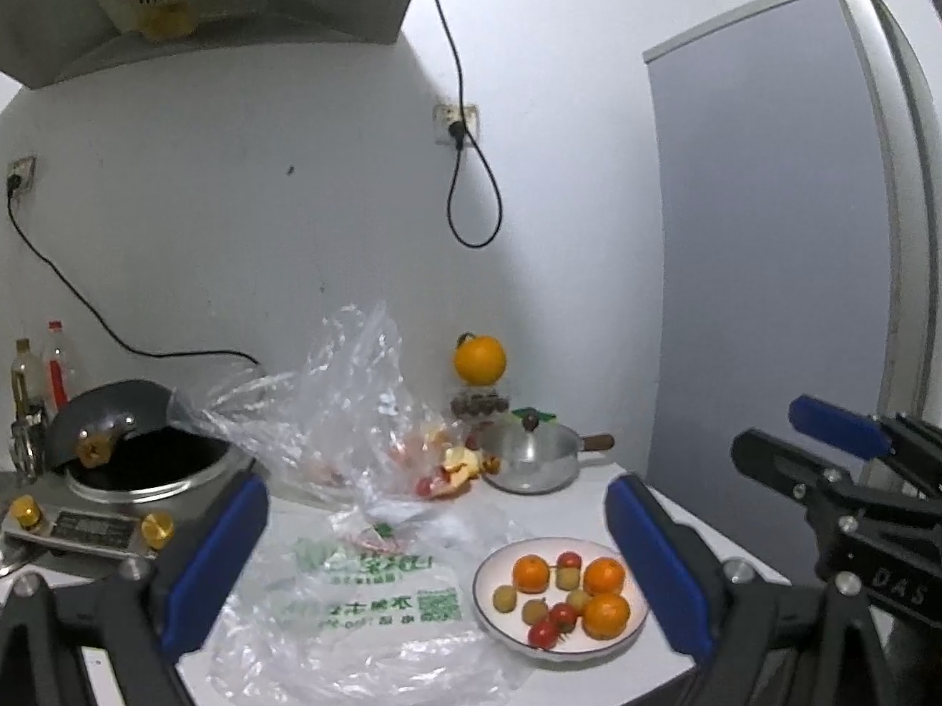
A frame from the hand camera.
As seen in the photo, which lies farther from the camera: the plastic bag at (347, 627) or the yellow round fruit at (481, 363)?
yellow round fruit
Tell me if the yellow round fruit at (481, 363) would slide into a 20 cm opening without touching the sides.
Yes.
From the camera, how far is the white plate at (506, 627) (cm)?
34.7
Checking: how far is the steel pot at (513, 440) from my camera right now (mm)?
680
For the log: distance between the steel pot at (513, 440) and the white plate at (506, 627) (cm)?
35.9
